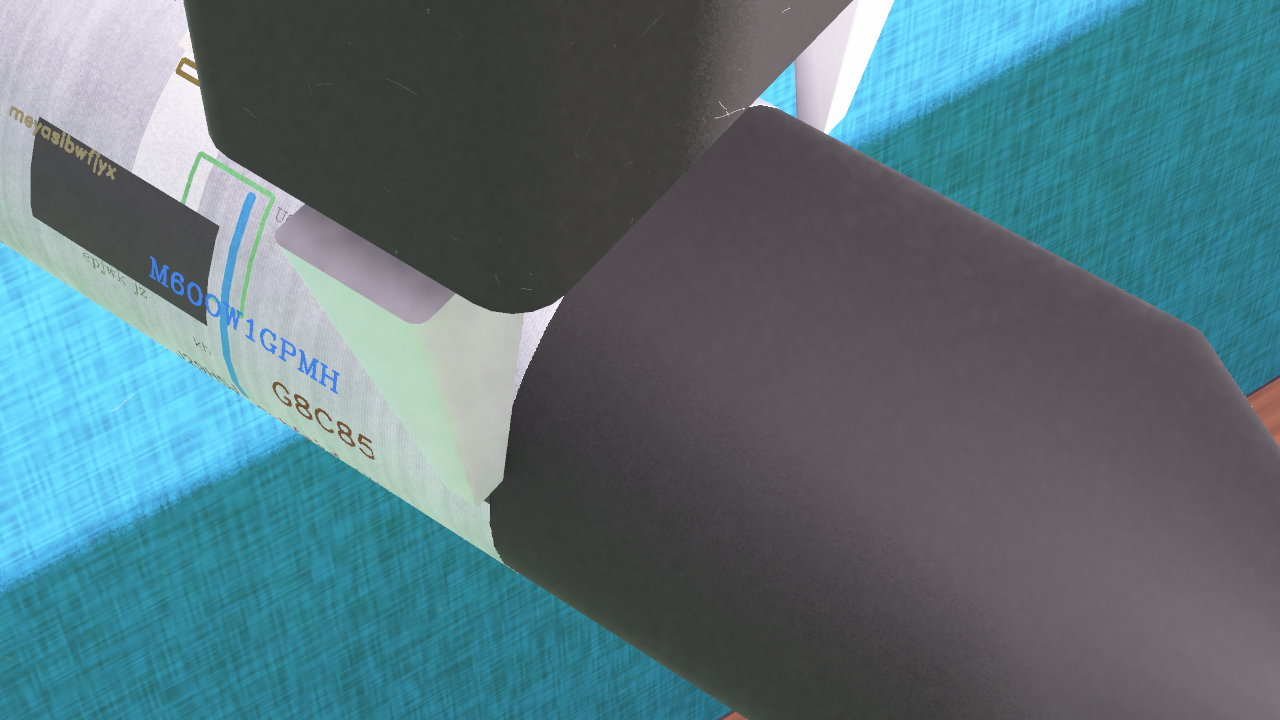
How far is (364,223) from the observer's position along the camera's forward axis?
0.278 metres

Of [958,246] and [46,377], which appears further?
[46,377]

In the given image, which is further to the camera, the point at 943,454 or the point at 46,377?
the point at 46,377

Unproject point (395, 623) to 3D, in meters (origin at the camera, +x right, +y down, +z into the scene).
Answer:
(-0.115, 0.124, 1.093)

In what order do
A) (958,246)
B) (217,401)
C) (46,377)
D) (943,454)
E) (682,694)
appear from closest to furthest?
(943,454)
(958,246)
(46,377)
(217,401)
(682,694)

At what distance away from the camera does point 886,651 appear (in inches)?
12.90

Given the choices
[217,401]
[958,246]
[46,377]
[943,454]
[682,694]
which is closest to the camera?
[943,454]

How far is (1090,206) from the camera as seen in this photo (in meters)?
1.229

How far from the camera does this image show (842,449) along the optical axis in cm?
32.9

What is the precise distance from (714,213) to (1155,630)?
3.46 inches

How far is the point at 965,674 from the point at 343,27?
0.432 feet

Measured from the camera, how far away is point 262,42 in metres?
0.265

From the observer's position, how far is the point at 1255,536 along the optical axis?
0.329 meters

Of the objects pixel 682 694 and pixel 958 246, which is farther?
pixel 682 694

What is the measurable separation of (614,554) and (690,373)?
32 mm

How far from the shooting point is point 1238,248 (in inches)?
53.83

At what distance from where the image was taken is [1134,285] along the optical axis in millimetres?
1319

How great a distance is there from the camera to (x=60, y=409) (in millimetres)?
865

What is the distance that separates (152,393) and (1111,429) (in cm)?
61.9

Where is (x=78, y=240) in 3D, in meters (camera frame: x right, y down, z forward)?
(-0.094, -0.020, 0.392)

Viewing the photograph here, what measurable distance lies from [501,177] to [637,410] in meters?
0.091

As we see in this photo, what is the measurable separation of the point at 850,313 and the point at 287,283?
0.091 meters

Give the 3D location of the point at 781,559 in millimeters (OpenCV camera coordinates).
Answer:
(20, 28, 333)
